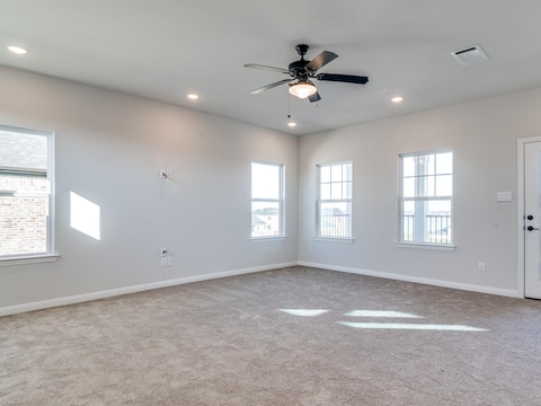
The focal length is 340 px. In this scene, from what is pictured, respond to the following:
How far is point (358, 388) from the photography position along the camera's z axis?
210 cm

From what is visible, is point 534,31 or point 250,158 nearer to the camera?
point 534,31

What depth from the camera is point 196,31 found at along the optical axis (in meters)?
3.08

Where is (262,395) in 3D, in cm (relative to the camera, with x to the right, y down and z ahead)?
(-5, 120, 206)

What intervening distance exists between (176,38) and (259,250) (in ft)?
13.1

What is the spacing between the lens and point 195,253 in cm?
545

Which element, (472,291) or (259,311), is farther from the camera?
(472,291)

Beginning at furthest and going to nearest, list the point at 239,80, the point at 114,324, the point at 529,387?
the point at 239,80, the point at 114,324, the point at 529,387

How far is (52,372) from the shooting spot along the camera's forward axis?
2.43m

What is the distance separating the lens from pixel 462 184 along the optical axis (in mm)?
4818

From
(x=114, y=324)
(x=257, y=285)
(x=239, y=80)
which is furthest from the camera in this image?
(x=257, y=285)

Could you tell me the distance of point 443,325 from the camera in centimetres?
321

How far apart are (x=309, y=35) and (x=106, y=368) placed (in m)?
3.16

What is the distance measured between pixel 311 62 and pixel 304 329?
2482mm

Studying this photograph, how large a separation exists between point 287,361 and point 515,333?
222cm

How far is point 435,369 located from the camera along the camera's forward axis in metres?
2.32

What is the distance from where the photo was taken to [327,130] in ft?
21.5

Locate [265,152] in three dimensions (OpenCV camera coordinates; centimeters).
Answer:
(-8, -95, 647)

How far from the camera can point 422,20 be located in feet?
9.08

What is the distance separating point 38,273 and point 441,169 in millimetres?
5639

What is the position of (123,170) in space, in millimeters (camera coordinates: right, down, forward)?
(-1995, -431, 4731)

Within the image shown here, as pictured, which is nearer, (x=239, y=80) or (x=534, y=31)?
(x=534, y=31)

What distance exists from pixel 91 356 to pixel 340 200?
4.80 m
